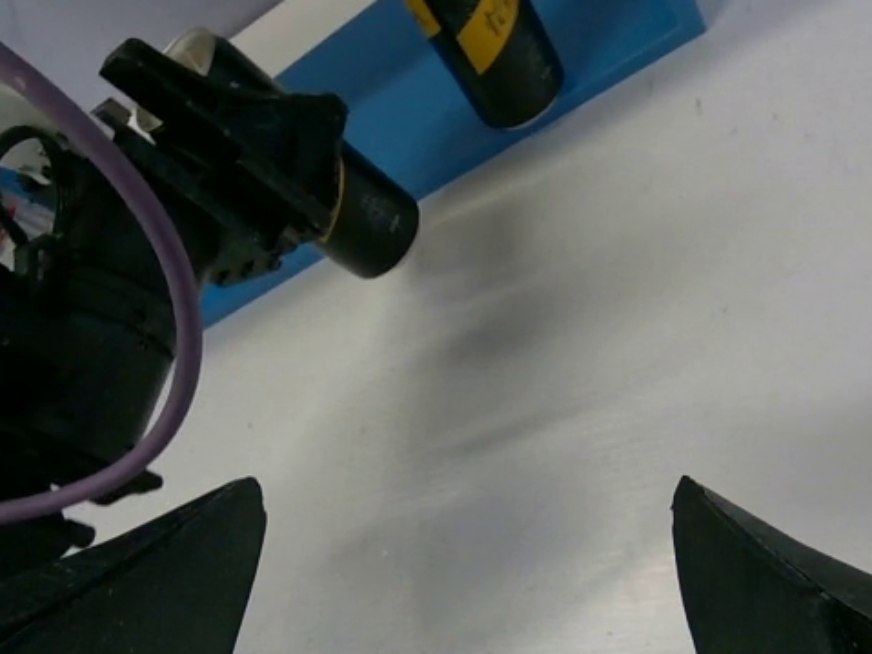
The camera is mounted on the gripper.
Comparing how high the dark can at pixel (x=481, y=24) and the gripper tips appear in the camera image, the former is higher.
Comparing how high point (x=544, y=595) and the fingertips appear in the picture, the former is lower.
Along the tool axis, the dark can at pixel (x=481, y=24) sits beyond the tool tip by 0.302 metres.
